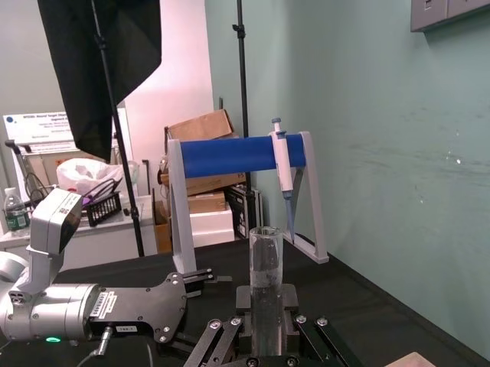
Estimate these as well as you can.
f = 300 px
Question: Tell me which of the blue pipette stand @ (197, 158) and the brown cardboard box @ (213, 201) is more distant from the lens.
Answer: brown cardboard box

